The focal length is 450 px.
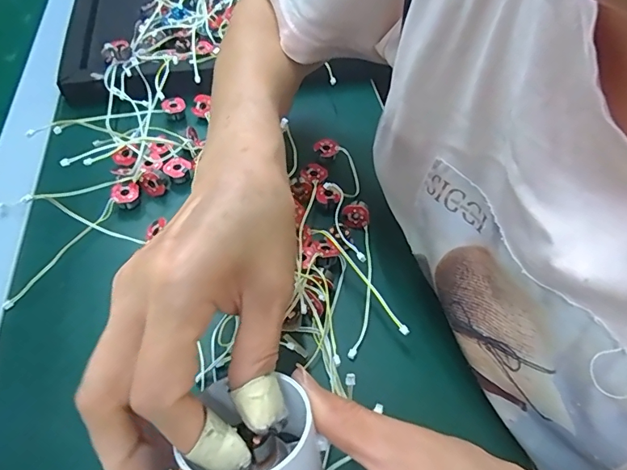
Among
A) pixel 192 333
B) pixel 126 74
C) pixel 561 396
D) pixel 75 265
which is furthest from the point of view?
pixel 126 74

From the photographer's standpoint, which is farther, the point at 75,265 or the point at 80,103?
the point at 80,103

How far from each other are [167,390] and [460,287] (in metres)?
0.16

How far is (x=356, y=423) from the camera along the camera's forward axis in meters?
0.17

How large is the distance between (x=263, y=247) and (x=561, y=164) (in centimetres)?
11.6

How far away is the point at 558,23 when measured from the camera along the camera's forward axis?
157 millimetres

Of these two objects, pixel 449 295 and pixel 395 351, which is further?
pixel 395 351

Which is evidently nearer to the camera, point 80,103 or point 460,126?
point 460,126

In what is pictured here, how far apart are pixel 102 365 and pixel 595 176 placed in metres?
0.19

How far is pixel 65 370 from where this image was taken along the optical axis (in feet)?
0.88

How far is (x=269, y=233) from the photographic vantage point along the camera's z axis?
181 mm

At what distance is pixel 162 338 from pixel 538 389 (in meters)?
0.17

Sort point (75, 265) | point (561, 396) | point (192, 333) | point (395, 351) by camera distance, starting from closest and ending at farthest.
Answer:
point (192, 333) < point (561, 396) < point (395, 351) < point (75, 265)

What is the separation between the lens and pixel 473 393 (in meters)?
0.26

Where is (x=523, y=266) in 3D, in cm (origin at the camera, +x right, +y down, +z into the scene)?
(8.6, 1.3, 18.4)

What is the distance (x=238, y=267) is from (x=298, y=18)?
18.0 centimetres

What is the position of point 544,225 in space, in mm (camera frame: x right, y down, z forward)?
(86, -3, 168)

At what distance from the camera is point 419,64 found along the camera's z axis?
0.21 metres

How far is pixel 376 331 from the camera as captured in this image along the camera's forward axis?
28.3 centimetres

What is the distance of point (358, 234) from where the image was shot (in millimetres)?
333

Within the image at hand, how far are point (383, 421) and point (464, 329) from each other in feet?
0.31

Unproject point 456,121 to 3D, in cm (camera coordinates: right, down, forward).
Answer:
(6.7, -5.3, 21.2)

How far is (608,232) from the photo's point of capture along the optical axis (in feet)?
0.52
